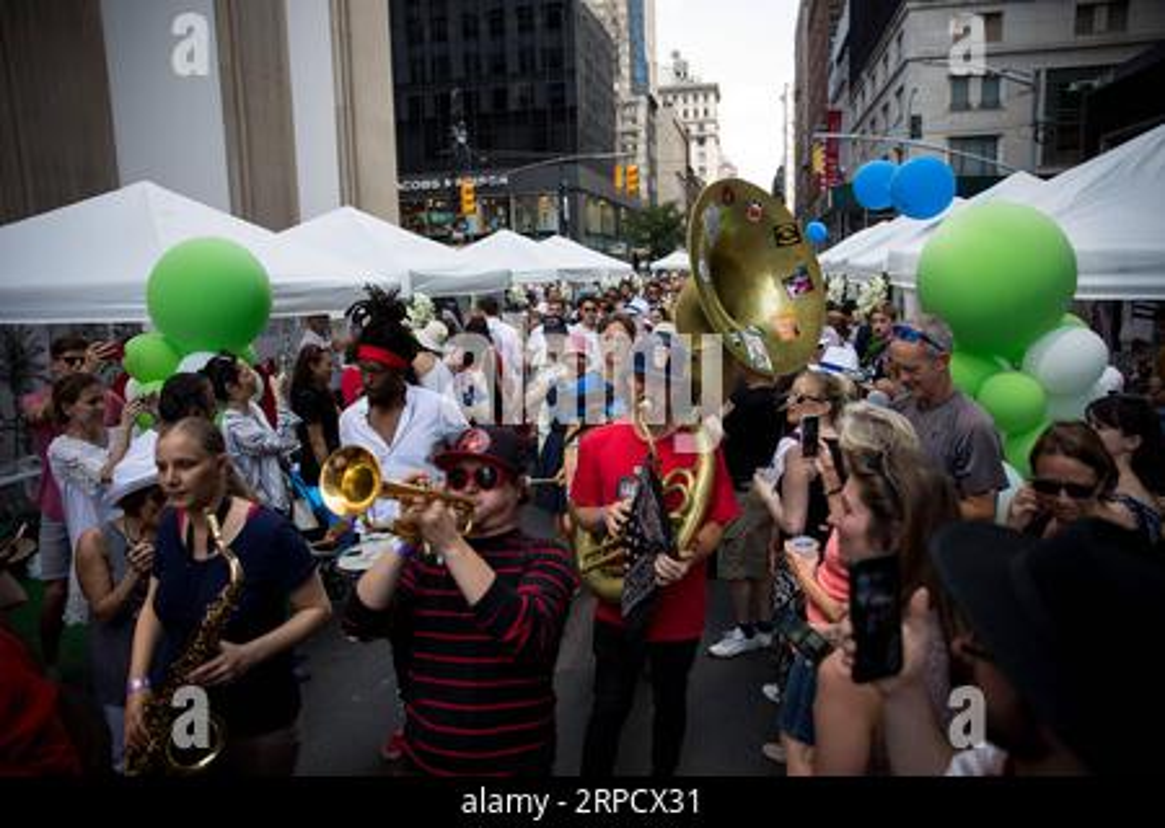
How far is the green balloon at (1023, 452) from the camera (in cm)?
415.8
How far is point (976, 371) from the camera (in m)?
4.402
